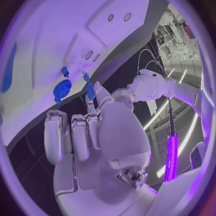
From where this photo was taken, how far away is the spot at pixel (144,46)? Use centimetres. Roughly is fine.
about 45 centimetres

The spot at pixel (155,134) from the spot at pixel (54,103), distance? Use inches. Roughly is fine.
about 138 inches

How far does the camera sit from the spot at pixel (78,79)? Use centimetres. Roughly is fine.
about 21 centimetres

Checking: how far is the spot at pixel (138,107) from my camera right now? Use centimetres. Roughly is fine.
about 103 centimetres

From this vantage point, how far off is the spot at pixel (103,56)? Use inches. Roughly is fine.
about 7 inches

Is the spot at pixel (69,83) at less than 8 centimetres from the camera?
nope

